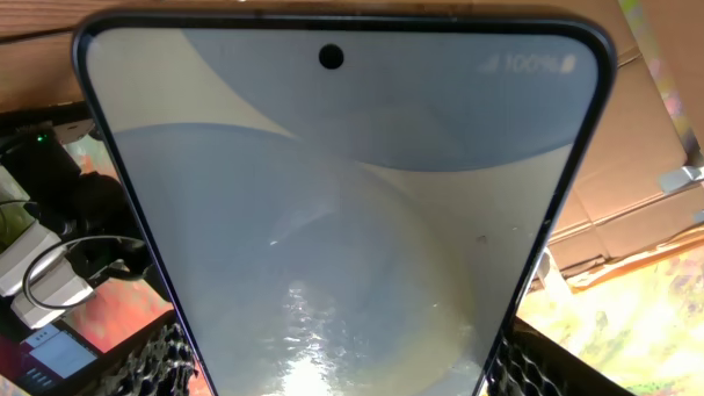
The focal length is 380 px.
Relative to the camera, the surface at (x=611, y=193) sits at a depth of 34.2 in.
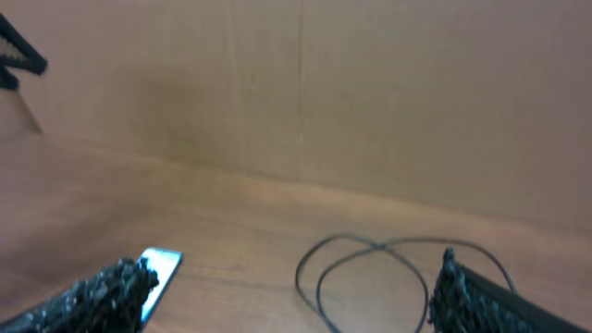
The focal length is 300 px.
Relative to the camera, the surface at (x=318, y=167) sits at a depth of 26.8 in.
